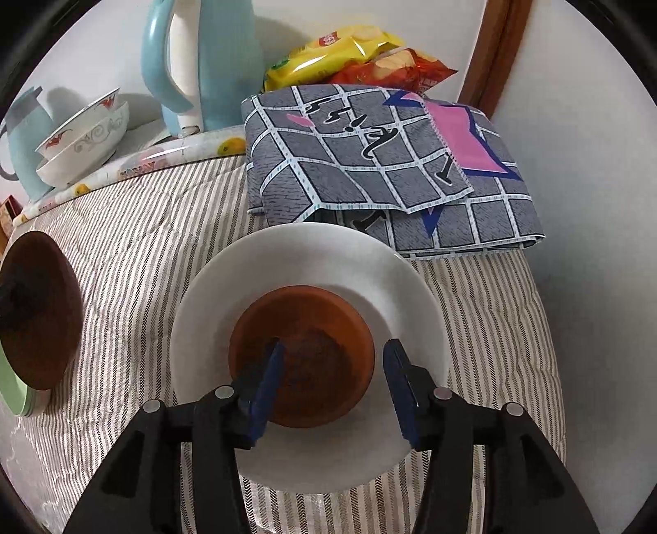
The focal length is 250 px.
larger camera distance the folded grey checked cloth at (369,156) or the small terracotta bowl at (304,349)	the folded grey checked cloth
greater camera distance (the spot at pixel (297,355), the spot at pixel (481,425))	the spot at pixel (297,355)
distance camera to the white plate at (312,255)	13 centimeters
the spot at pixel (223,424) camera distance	6 centimeters
